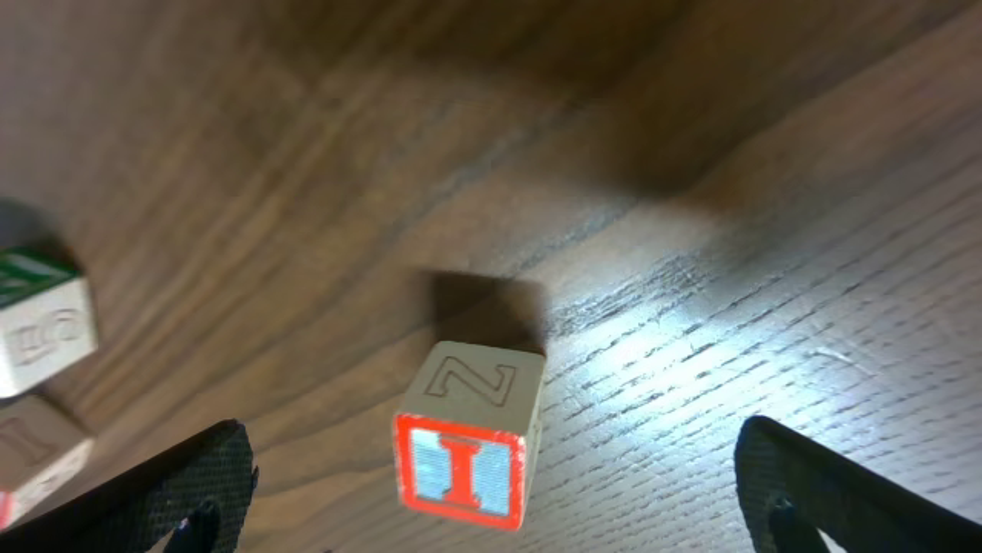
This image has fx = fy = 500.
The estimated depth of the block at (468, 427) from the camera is 10.5 centimeters.
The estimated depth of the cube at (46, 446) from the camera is 18.6 centimeters.
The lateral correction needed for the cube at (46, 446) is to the left.
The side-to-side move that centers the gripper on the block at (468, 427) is 0.4 centimeters left.
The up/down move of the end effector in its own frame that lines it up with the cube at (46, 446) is 6.5 centimeters down.
